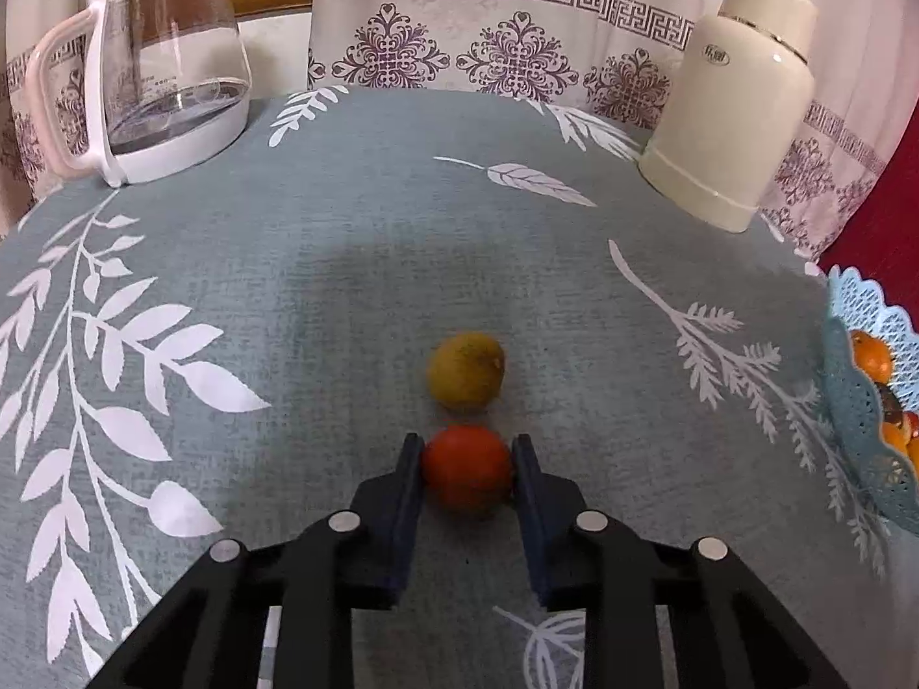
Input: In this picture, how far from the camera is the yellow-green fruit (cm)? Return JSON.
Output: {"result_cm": 13.0}
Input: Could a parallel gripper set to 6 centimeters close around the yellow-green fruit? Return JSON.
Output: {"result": true}
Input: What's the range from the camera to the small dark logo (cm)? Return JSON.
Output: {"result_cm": 20.4}
